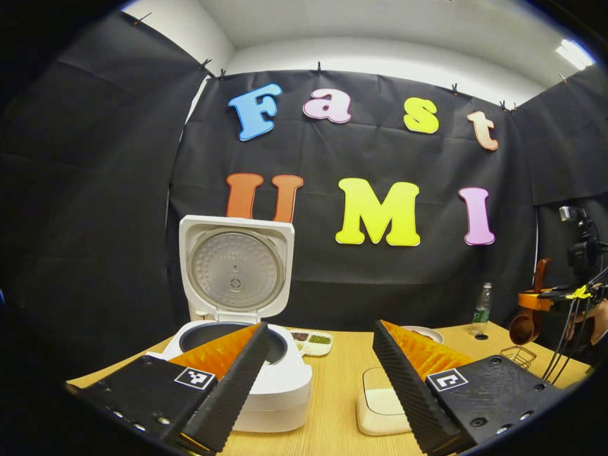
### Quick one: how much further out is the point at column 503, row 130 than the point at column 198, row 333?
around 36.2 centimetres

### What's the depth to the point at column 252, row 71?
around 92.0 centimetres

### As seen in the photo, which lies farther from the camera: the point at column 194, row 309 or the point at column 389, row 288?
the point at column 389, row 288

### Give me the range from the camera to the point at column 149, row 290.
around 70.8 centimetres

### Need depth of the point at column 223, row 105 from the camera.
around 89.4 centimetres

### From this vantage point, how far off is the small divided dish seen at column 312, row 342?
around 59.2 centimetres

